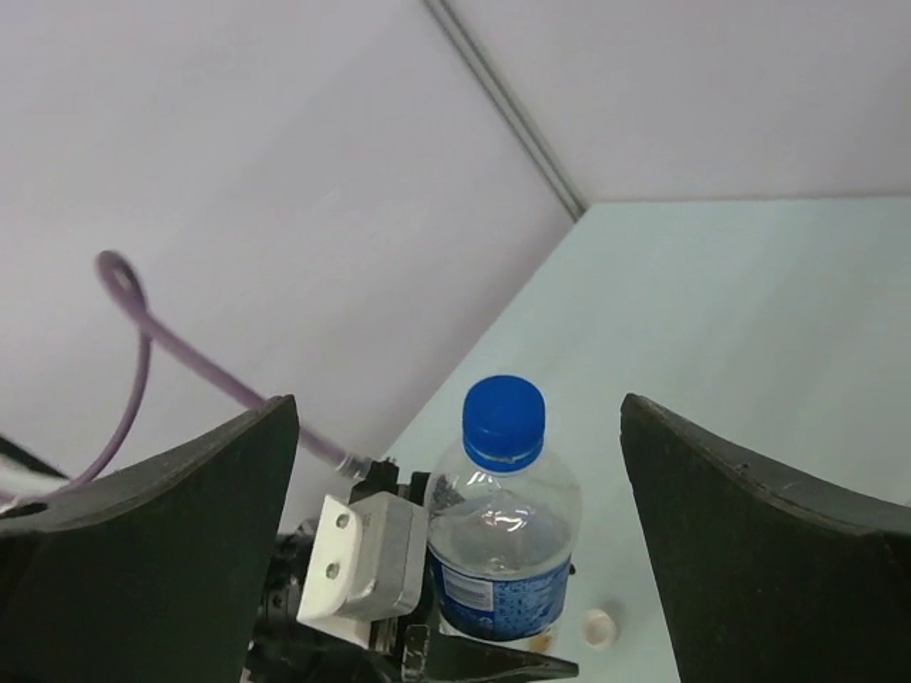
Please work out how wide the white cap near (599,626) is.
Options: 3.2 centimetres | 5.3 centimetres
Answer:
3.2 centimetres
Tell me how wide the blue cap near (504,406) is.
Options: 0.7 centimetres | 5.8 centimetres | 2.9 centimetres | 1.5 centimetres
Answer:
2.9 centimetres
Which of the white cap near (599,626) or the blue cap near (504,406) is the shorter distance from the camera?
Options: the white cap | the blue cap
Answer:
the blue cap
